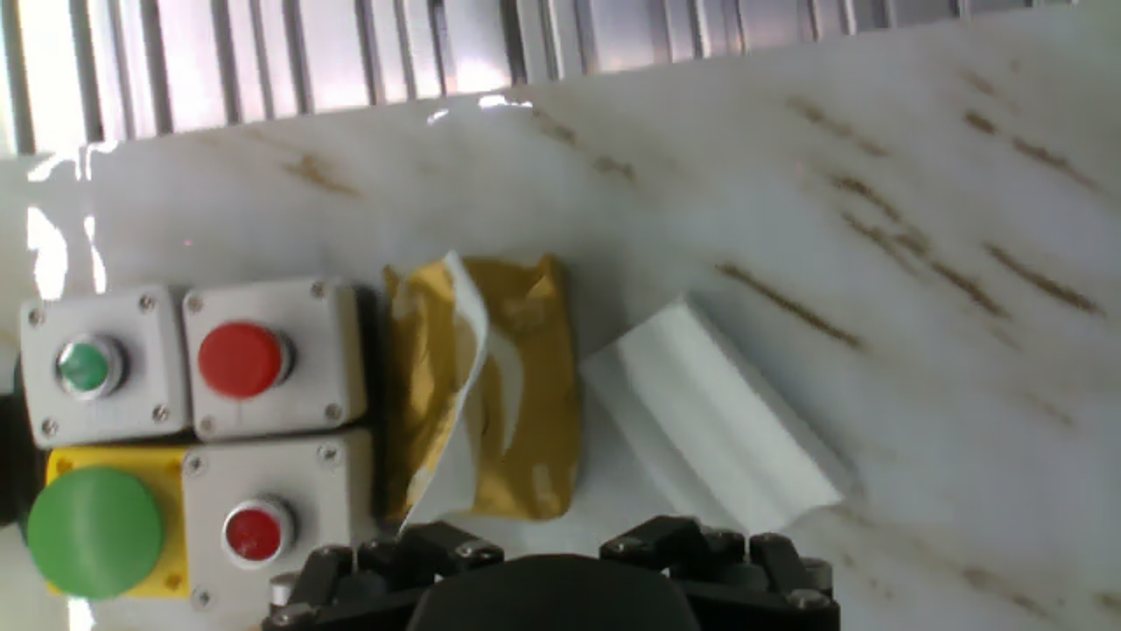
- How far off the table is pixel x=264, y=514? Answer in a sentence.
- Its height is 0.094 m.
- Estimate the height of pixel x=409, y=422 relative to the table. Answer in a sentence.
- Its height is 0.038 m.
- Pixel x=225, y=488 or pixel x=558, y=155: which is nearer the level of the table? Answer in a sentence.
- It's pixel x=558, y=155.
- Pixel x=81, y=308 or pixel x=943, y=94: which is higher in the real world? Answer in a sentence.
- Pixel x=81, y=308 is higher.
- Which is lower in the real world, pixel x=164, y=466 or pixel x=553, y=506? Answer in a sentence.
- It's pixel x=553, y=506.
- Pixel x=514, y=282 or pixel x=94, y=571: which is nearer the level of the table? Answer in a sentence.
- Pixel x=514, y=282 is lower.
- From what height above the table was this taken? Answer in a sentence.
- The camera is at 0.425 m.
